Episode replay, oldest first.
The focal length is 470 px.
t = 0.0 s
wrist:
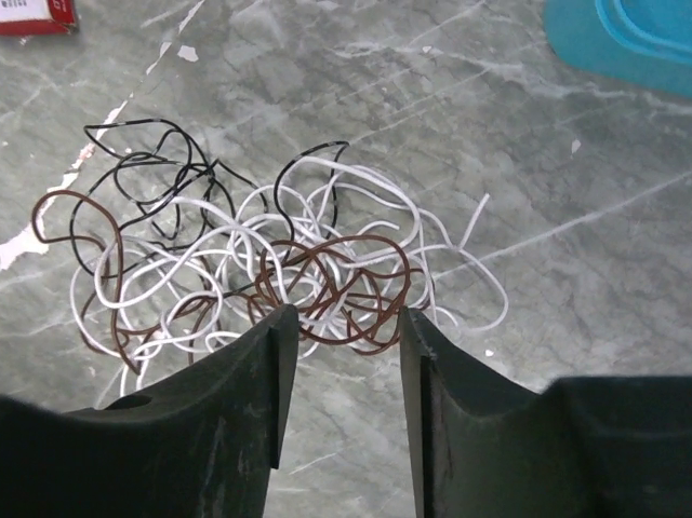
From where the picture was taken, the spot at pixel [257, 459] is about 0.099 meters away.
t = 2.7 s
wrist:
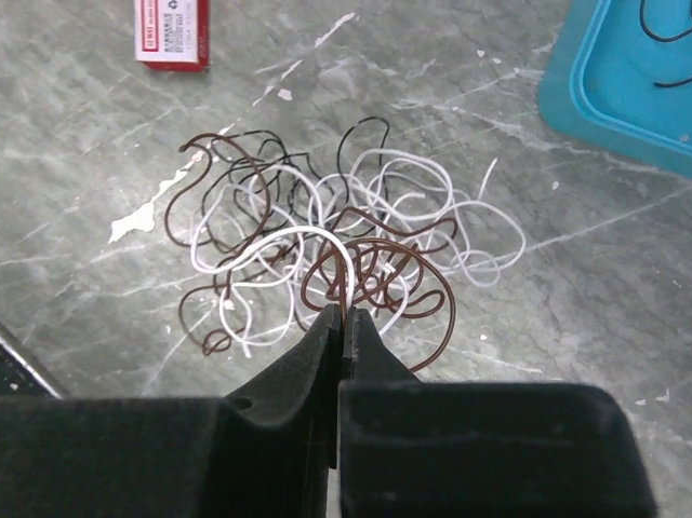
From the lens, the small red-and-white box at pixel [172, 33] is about 0.276 meters away.
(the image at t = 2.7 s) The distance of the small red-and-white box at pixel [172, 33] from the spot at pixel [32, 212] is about 0.155 meters.
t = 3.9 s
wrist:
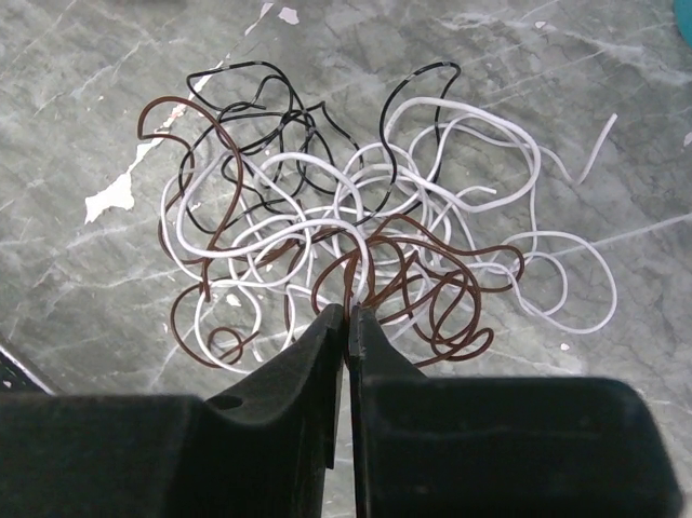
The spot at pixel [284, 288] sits 0.246 meters from the camera.
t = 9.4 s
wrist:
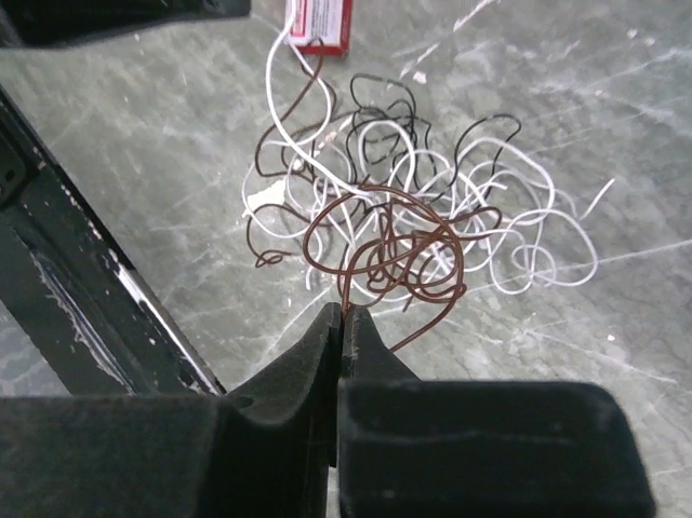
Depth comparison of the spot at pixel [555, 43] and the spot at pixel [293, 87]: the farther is the spot at pixel [293, 87].
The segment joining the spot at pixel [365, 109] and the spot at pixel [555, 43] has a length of 0.120 meters.
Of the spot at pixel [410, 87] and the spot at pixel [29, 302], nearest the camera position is the spot at pixel [410, 87].
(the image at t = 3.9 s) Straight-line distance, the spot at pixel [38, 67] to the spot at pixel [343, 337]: 0.219 meters.
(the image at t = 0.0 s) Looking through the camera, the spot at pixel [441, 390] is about 0.078 meters away.
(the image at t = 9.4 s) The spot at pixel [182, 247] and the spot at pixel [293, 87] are 0.145 meters apart.
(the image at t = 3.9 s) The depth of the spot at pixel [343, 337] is 0.119 meters.
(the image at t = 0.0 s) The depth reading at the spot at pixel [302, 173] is 0.220 meters.
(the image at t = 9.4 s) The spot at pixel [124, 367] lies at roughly 0.388 meters from the camera.
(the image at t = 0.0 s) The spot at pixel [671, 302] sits 0.221 meters from the camera.
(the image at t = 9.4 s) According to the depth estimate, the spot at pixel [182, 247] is 0.359 meters from the camera.
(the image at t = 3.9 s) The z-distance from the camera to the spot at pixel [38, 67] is 0.233 meters.
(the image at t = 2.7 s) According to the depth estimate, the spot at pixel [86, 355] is 0.336 meters from the camera.
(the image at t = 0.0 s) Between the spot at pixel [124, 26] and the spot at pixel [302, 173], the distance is 0.101 meters.
